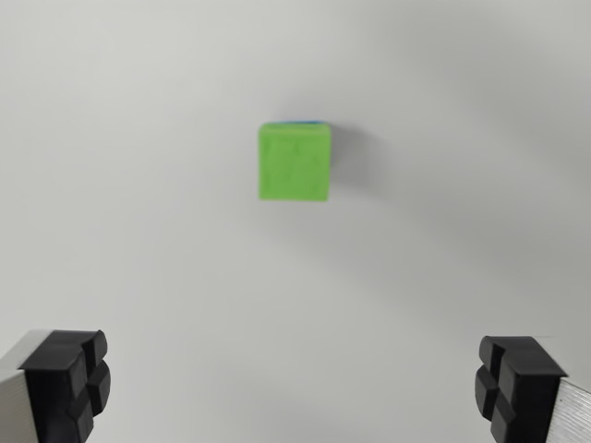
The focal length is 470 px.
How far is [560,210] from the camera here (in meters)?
0.469

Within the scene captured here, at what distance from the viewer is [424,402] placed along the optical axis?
52.8 centimetres

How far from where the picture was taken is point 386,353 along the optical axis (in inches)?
20.14

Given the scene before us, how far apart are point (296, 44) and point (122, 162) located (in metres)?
0.202

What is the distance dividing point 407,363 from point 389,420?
0.247ft

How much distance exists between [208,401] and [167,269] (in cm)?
16.3

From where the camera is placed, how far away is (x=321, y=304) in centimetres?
49.6

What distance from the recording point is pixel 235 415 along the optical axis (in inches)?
21.01

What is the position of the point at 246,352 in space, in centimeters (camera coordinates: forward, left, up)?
(51.1, 6.2, -14.1)

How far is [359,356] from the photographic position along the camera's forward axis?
0.512 m

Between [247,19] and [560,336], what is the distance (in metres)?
0.454

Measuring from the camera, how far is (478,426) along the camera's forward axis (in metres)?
0.536

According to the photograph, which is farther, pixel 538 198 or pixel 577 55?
pixel 538 198

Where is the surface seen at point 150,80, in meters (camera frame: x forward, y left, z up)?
(0.439, 0.142, 0.133)

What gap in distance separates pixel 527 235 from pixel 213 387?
0.371 meters

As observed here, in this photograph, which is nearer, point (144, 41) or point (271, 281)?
point (144, 41)

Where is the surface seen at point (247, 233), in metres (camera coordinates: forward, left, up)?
(0.476, 0.057, -0.010)

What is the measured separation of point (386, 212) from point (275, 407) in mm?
254

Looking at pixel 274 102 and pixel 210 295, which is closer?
pixel 274 102

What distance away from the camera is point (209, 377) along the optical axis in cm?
52.0

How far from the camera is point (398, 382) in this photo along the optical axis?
521 millimetres
